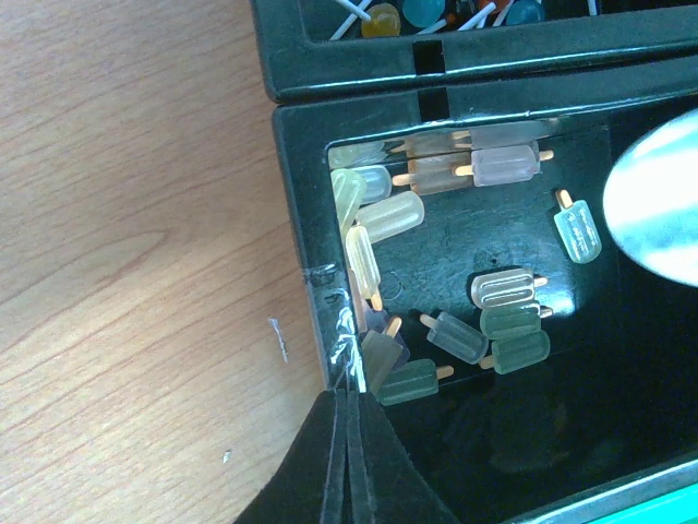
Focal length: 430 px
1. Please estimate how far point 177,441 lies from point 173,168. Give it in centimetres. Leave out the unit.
10
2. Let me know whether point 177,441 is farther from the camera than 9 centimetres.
yes
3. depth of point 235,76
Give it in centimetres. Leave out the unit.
15
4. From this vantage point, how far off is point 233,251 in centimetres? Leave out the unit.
16
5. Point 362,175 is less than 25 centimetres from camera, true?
yes
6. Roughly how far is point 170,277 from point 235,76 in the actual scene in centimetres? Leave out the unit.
8
